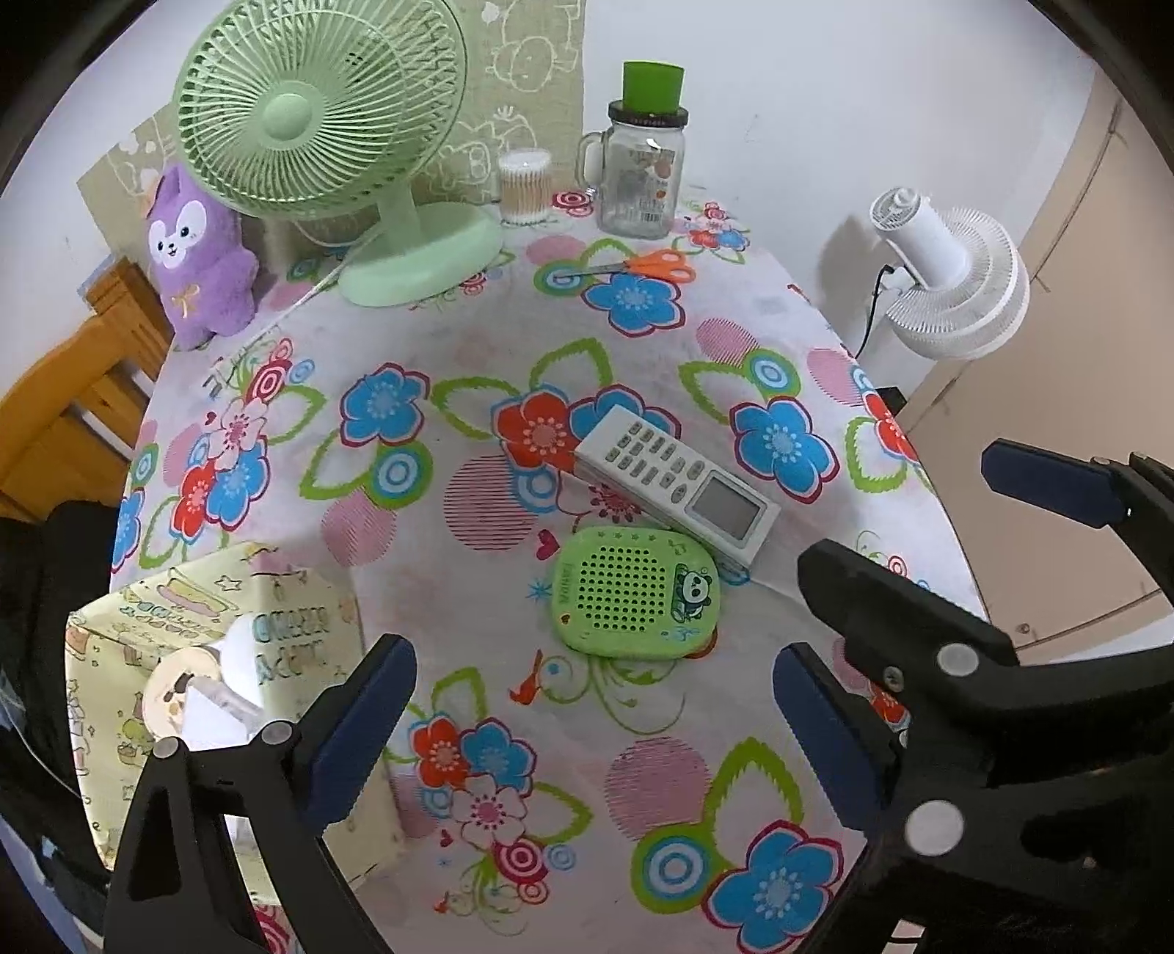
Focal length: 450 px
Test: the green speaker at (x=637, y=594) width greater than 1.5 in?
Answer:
yes
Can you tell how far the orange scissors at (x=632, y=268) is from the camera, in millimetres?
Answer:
Somewhere near 366 mm.
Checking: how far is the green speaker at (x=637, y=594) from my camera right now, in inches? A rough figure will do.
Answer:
It's about 9 in away.
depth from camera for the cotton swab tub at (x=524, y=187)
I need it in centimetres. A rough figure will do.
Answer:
It's about 36 cm away.
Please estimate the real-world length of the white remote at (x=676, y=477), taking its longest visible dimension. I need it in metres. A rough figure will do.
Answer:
I make the white remote at (x=676, y=477) about 0.12 m.
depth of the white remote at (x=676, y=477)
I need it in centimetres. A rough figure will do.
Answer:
Estimated at 26 cm.
